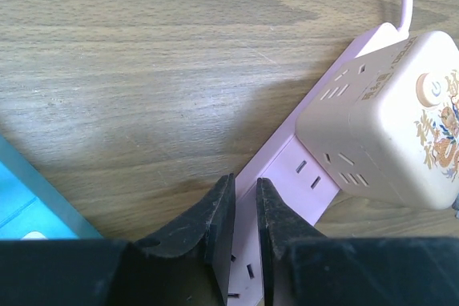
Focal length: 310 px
Q1. To put the cream cube socket on the opposite side of the blue power strip in the camera's view, should it be moved left or right?
A) right
B) left
A1. B

Q2. Should a hand pushing the cream cube socket toward the gripper rest on its left side, camera's view?
A) no
B) yes
A2. A

Q3. Which way should the blue power strip slide to reach the farther side edge of the photo, left or right?
A) right
B) left
A3. A

Q4. Scanning upward from the bottom edge of the image, which of the cream cube socket or the blue power strip do you hit last?
A) the blue power strip
B) the cream cube socket
A4. B

Q5. Viewed upside down, would the blue power strip look lower in the photo than the cream cube socket?
A) no
B) yes
A5. A

